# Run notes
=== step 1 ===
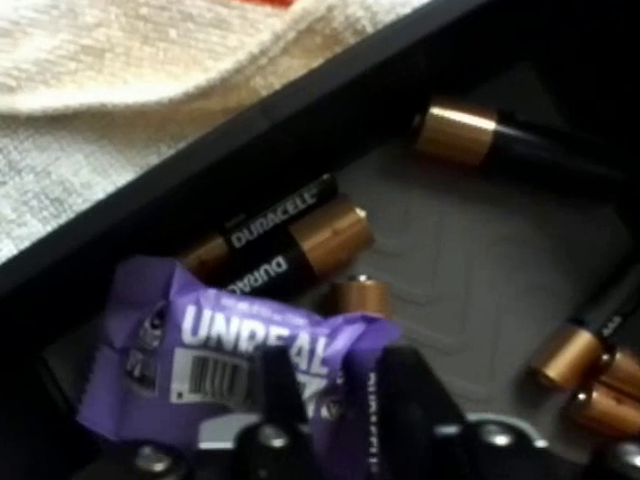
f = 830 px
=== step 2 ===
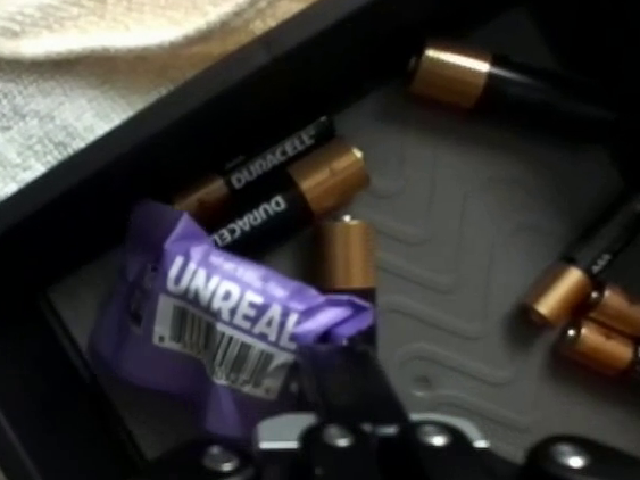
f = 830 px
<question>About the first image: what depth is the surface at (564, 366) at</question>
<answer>0.200 metres</answer>
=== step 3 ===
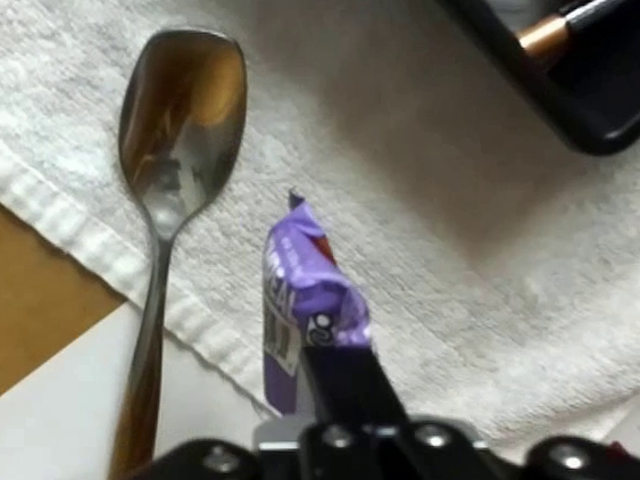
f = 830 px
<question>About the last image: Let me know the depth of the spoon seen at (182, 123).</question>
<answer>0.253 metres</answer>
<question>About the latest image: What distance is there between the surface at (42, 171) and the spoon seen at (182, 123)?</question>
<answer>0.051 metres</answer>
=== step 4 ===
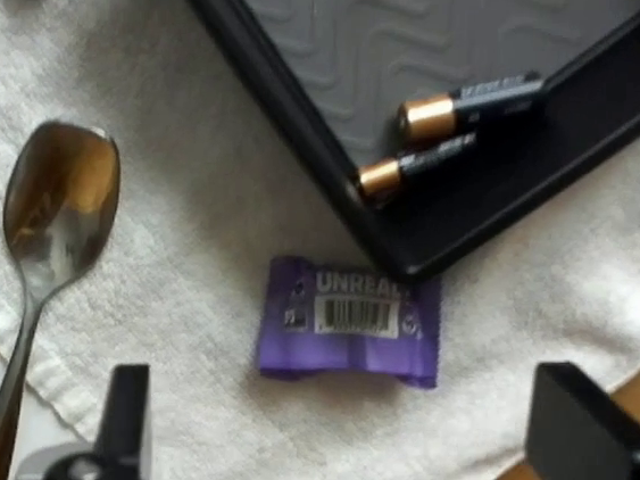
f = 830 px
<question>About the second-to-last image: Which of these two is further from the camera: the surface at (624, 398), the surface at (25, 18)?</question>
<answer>The surface at (624, 398)</answer>
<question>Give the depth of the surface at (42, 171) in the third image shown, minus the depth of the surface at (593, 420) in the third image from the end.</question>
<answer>0.046 metres</answer>
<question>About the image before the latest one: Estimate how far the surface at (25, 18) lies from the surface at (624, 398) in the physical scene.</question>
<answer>0.254 metres</answer>
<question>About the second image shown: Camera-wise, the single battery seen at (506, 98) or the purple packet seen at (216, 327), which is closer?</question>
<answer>The purple packet</answer>
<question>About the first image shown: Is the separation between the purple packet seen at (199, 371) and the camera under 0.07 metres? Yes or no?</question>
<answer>No</answer>
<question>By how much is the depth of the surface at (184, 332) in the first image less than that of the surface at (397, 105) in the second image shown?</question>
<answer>0.050 metres</answer>
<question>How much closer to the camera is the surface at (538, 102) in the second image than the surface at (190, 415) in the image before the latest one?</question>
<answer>0.099 metres</answer>
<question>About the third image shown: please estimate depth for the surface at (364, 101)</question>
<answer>0.278 metres</answer>
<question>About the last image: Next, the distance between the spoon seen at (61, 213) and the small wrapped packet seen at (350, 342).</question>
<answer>0.119 metres</answer>
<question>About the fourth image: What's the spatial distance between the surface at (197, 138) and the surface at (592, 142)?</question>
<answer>0.129 metres</answer>
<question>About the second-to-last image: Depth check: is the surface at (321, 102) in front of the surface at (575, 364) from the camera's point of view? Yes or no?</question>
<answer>Yes</answer>
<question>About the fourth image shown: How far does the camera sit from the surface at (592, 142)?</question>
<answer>0.278 metres</answer>
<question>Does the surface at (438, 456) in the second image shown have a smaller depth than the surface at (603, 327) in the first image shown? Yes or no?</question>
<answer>Yes</answer>
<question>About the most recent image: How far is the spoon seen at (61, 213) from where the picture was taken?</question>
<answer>0.281 metres</answer>
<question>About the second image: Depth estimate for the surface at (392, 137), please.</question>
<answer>0.211 metres</answer>
